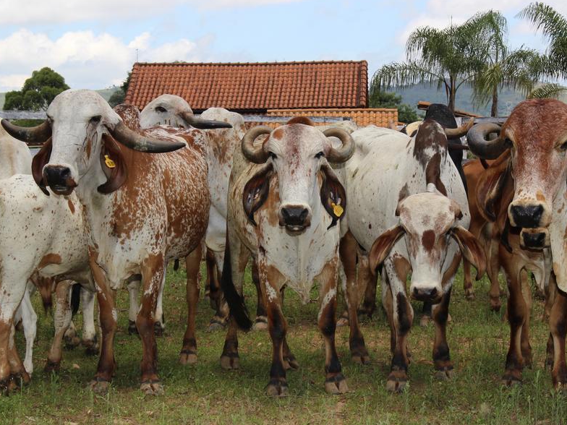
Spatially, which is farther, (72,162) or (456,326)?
(456,326)

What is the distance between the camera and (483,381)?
23.8ft

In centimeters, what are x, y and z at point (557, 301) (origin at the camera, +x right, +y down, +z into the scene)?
(228, 74, 675)

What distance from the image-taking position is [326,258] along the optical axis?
7250 mm

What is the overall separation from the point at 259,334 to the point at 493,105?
27.2 metres

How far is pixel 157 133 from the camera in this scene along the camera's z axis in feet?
28.6

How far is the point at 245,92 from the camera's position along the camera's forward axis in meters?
35.6

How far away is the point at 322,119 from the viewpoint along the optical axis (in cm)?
1766

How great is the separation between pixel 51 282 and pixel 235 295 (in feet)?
5.82

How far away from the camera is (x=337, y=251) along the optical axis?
7.39 m

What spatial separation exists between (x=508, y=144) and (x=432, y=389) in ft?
7.20

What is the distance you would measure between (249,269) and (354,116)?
15.2 m

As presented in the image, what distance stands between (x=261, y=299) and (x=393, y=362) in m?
2.49

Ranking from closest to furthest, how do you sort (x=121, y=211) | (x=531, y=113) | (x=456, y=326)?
(x=531, y=113), (x=121, y=211), (x=456, y=326)

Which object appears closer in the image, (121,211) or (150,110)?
(121,211)

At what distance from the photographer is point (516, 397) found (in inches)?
261

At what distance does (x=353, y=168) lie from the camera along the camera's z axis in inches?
348

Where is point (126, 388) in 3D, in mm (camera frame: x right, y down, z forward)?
(-1373, 1544, 7202)

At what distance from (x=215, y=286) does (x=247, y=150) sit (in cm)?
363

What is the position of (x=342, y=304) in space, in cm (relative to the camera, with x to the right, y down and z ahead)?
(74, 116, 1026)

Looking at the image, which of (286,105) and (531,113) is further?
(286,105)

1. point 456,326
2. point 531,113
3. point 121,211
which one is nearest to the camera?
point 531,113

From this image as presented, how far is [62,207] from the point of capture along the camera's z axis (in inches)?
293
